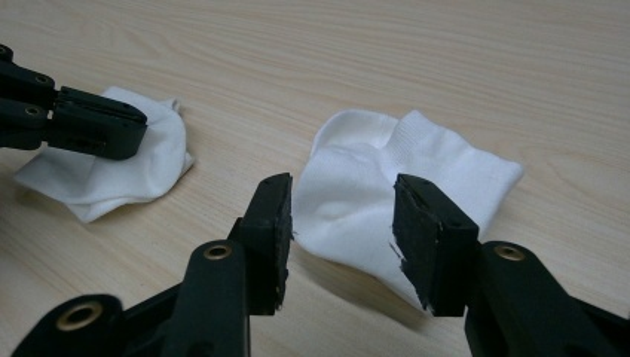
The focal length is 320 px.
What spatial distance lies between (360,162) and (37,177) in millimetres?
181

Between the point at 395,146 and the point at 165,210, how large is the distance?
0.416 feet

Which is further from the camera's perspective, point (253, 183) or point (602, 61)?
point (602, 61)

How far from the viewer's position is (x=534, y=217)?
0.158 m

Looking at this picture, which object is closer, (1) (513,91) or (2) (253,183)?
(2) (253,183)

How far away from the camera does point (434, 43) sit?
0.837 feet

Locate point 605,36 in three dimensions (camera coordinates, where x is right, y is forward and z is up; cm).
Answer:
(22.2, 24.6, 10.8)

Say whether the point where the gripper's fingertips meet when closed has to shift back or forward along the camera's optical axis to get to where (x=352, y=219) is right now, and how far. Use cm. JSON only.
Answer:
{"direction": "forward", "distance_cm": 3.3}

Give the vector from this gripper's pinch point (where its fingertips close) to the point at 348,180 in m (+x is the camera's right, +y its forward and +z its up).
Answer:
(0.007, 0.034, 0.005)

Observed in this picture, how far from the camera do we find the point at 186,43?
0.279m

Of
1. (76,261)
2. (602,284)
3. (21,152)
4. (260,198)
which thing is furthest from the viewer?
(21,152)

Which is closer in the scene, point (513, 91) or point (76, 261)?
point (76, 261)

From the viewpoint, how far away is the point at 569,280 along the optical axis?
0.139m

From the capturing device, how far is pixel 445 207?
77 mm

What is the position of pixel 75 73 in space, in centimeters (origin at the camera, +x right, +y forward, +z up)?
(-19.7, 26.3, 8.6)

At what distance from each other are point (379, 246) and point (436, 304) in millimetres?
61

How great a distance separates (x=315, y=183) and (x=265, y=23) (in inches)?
8.25

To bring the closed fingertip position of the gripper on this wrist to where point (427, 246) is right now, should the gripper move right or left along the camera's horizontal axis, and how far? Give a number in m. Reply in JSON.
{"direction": "right", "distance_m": 0.017}

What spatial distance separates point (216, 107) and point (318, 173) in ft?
0.381

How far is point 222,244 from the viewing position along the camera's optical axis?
0.071 metres

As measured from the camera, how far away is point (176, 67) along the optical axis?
0.258 metres

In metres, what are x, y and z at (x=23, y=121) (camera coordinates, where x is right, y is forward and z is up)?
(-0.126, 0.138, 0.025)

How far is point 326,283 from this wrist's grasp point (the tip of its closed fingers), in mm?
53

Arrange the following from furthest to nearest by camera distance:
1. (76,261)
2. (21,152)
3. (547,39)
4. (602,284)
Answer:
(547,39) → (21,152) → (76,261) → (602,284)

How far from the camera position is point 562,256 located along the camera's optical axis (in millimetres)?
146

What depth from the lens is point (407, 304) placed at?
0.137 m

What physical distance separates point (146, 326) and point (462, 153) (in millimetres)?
145
